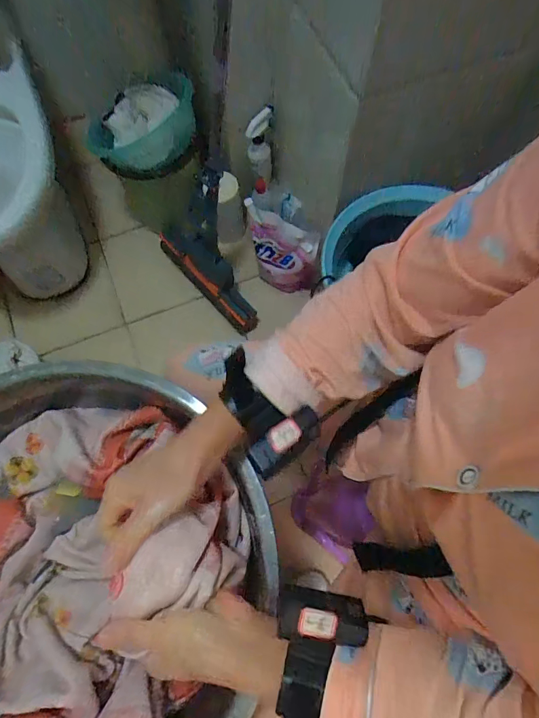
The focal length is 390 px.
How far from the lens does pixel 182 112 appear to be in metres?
0.95

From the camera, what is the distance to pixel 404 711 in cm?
27.2

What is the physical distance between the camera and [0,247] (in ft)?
3.63

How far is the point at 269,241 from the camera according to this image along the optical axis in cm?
104.9

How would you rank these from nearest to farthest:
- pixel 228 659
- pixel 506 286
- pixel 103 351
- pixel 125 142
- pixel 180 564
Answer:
pixel 506 286 < pixel 228 659 < pixel 180 564 < pixel 125 142 < pixel 103 351

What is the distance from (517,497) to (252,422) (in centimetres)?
20.2

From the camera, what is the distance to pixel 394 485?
0.39 m

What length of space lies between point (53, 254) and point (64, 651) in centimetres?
105.0

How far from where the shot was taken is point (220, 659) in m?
0.30

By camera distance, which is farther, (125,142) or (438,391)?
(125,142)

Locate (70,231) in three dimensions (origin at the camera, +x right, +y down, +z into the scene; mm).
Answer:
(-576, -370, 1134)

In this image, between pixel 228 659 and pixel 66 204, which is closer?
pixel 228 659

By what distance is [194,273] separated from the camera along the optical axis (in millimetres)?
1187

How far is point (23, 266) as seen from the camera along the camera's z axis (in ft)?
3.77

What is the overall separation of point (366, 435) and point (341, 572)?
0.632ft

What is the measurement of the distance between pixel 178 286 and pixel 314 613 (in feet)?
3.36

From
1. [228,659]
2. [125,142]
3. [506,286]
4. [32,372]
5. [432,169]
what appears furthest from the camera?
[125,142]

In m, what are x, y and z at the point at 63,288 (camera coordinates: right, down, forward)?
(-0.643, -0.219, 1.225)

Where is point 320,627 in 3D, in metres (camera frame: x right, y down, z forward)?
(0.039, 0.204, 0.299)

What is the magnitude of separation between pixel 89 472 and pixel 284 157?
98.9 centimetres

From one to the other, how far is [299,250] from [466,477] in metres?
0.82

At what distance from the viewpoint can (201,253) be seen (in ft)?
3.76

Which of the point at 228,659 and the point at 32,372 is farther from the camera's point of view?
the point at 32,372
